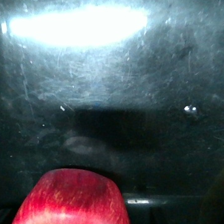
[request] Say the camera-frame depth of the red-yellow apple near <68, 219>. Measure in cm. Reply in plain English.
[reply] The depth of the red-yellow apple near <68, 219> is 10.8 centimetres.
